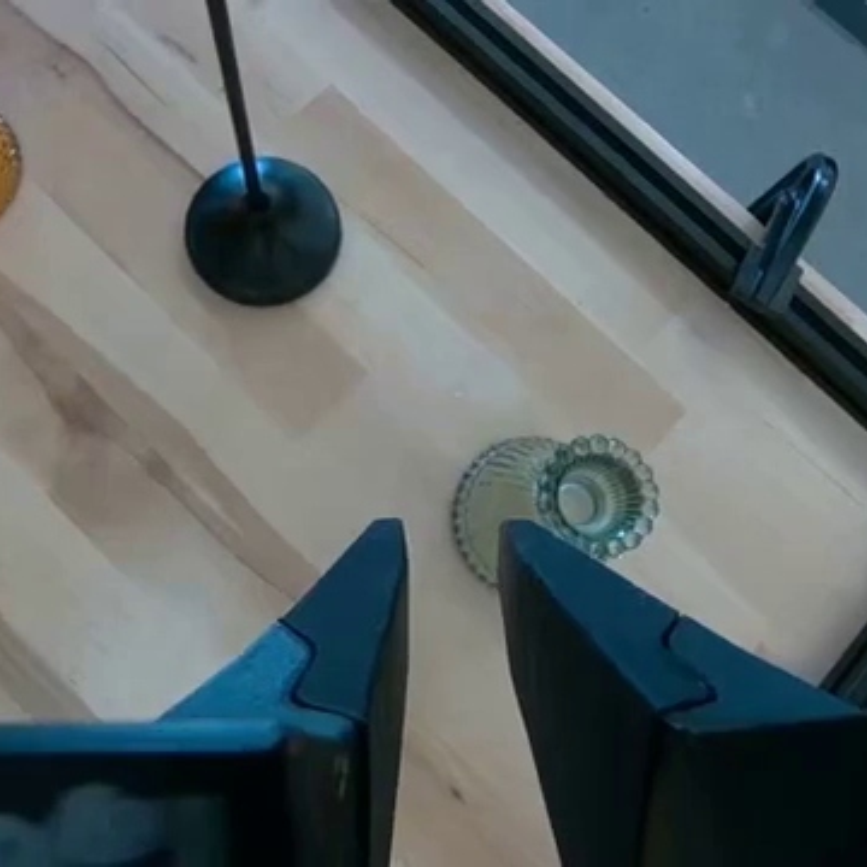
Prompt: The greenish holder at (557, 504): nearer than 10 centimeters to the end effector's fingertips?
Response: No

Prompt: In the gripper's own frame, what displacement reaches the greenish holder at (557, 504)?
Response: Right by 4.1 centimeters, down by 5.4 centimeters and forward by 13.2 centimeters

